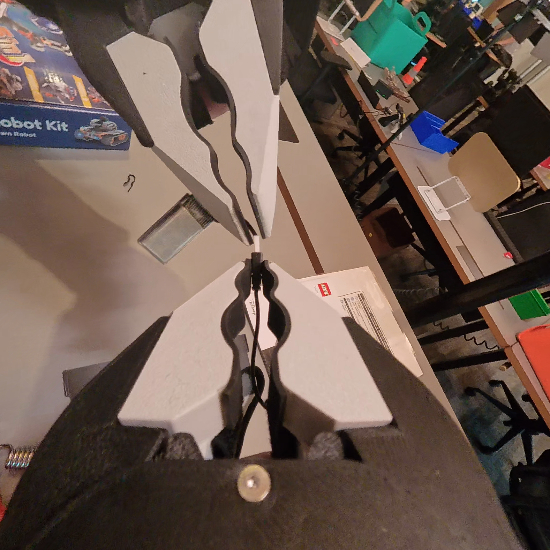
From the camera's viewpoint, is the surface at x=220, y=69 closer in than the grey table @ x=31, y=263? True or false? True
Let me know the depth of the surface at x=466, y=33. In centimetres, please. 477.3 cm or so.
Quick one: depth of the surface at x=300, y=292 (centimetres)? 10.7 cm.
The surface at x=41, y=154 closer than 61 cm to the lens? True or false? True
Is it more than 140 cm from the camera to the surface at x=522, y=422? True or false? True
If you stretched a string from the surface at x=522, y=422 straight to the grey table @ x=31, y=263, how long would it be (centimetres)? Somewhere around 278.1 cm.
